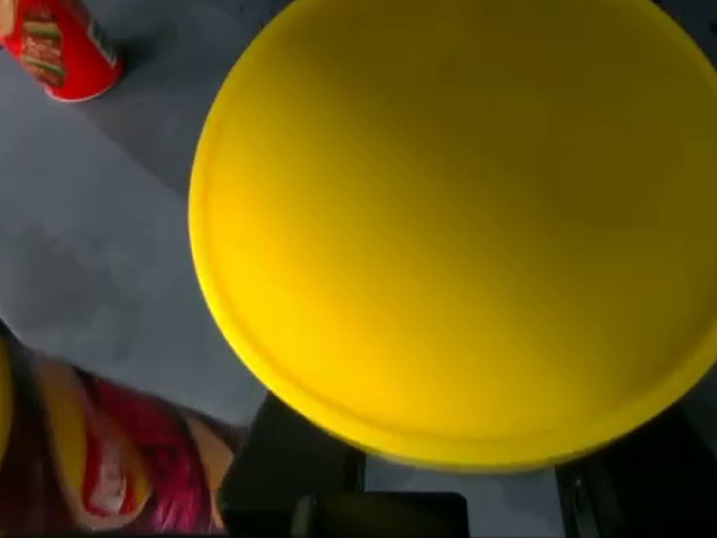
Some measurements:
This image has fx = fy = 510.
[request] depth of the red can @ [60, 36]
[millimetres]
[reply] 390 mm
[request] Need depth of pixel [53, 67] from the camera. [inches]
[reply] 16.1 in
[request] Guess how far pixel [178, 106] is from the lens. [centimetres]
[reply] 43.4 cm
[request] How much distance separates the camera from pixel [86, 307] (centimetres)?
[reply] 35.5 cm
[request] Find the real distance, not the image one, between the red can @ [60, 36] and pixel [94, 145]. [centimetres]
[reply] 7.8 cm
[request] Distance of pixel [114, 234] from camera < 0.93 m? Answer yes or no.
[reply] Yes
